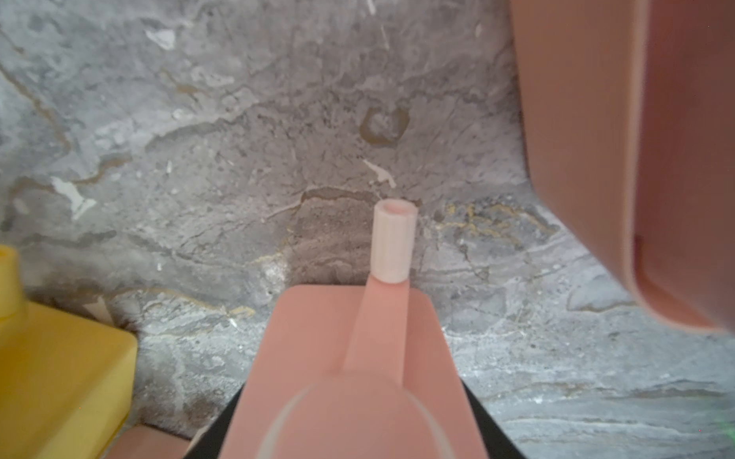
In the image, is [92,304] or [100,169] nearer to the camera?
[100,169]

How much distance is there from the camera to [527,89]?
0.230 feet

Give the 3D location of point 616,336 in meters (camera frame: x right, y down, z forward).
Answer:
(0.107, 0.043, 0.120)

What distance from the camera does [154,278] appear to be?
98mm

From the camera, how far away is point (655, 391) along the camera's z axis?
0.449ft

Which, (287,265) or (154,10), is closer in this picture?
(154,10)

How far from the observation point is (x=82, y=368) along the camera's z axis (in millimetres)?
89

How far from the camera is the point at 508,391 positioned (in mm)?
133

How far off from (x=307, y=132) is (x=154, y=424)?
0.542ft

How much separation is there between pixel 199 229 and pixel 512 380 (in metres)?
0.149

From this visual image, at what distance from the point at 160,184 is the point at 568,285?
0.499 feet

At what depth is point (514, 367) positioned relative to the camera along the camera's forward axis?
0.126 metres

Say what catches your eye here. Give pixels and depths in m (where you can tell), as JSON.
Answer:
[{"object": "pink tray", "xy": [606, 155]}, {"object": "pink sharpener", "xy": [351, 339]}, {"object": "table", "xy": [278, 134], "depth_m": 0.080}]

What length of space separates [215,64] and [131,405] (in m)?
0.159

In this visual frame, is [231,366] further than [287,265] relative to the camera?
Yes

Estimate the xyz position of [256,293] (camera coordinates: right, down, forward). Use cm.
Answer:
(-4.5, 2.4, 10.4)

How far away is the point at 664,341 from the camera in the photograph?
0.123 meters

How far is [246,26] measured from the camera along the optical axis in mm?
68
